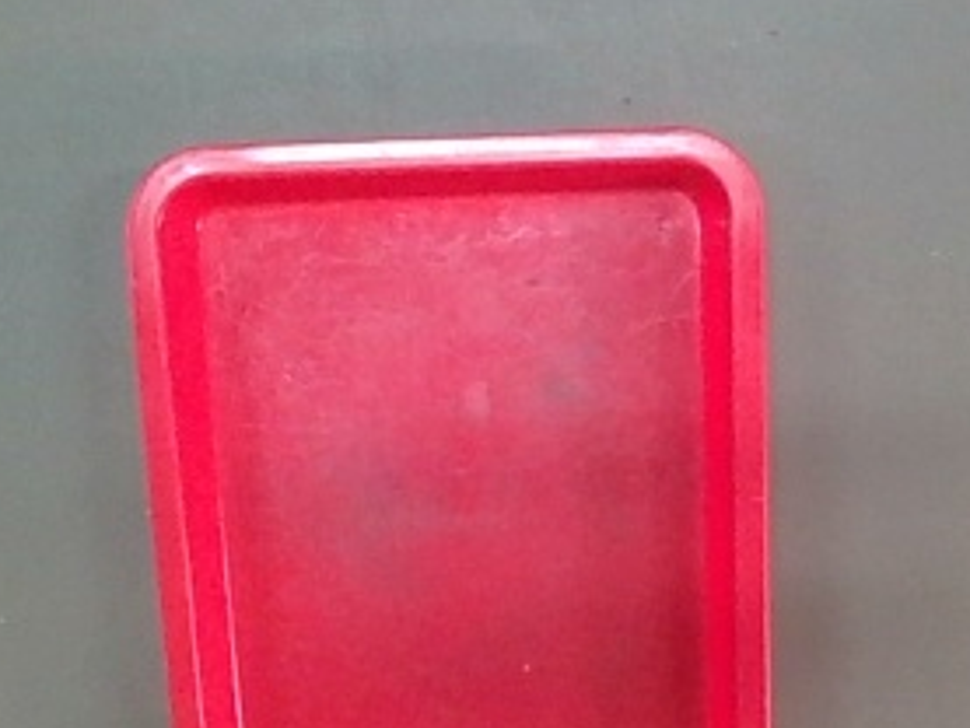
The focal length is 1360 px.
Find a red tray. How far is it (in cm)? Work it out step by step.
Pixel: (456, 397)
Edge pixels: (157, 523), (766, 502)
Size in the image = sqrt((766 - 157)^2 + (523 - 502)^2) = 609 px
True size: about 26.3 cm
Depth = focal length * true size / size in the image = 1360 * 26.3 / 609 = 58.7 cm
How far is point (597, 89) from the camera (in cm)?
58.1
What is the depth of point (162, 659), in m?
0.626
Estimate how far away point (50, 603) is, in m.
0.619
